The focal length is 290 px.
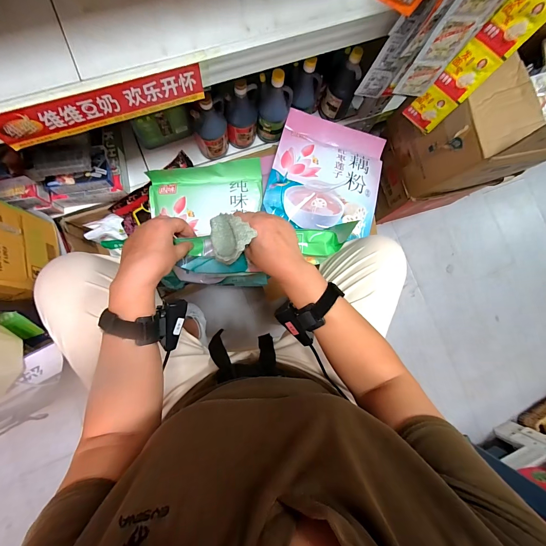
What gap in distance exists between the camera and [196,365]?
512 millimetres

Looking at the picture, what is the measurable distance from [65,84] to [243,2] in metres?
0.321

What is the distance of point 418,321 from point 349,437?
0.905 meters

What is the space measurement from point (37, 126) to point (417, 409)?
69.4 centimetres

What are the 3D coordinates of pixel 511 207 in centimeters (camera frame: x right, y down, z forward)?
(87.4, -24.0, 105.8)

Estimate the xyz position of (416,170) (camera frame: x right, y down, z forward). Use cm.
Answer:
(36.2, -25.7, 72.7)

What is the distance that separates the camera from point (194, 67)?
0.481 m

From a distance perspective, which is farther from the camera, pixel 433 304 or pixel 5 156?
pixel 433 304

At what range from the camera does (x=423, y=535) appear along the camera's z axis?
0.626ft

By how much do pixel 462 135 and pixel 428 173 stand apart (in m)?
0.124

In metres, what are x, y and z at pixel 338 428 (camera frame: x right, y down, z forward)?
(0.061, 0.145, 0.270)

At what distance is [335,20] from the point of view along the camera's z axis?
49.3 centimetres

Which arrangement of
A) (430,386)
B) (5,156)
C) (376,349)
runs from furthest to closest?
1. (430,386)
2. (5,156)
3. (376,349)

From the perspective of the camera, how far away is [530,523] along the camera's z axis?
0.650ft

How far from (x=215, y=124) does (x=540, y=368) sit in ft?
4.352

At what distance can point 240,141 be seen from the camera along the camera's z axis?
804 millimetres

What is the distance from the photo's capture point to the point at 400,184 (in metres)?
0.809

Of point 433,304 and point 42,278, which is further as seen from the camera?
point 433,304

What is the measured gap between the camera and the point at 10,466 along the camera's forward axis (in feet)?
2.704

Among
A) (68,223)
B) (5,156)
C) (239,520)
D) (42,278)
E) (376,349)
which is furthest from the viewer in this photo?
(68,223)

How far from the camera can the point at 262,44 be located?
486mm

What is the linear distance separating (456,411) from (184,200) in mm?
1103

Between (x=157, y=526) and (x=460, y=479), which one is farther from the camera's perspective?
(x=460, y=479)
